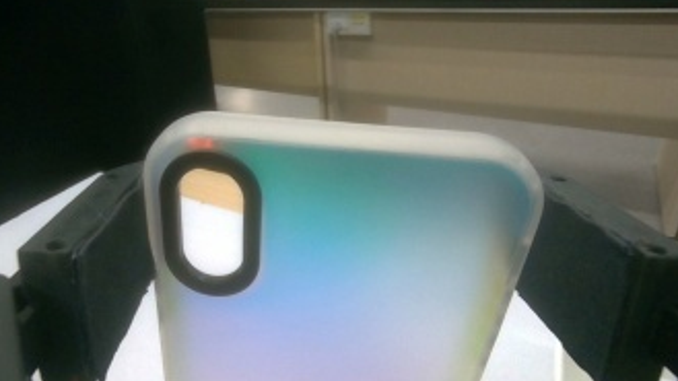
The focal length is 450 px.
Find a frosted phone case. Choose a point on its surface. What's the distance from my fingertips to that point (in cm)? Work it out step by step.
Where the fingertips would meet: at (322, 181), depth ≈ 11.2 cm
Frosted phone case: at (355, 314), depth ≈ 8.6 cm
Forward = object depth − fingertip depth = 8.6 − 11.2 = -2.6 cm
Right of the fingertips ≈ 0.4 cm
Down from the fingertips ≈ 2.4 cm
Total distance = √(forward² + right² + down²) = √((-2.6)² + 0.4² + 2.4²) = 3.6 cm
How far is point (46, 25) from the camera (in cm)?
124.0
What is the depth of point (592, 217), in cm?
7.7
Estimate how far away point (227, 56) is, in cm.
200.0
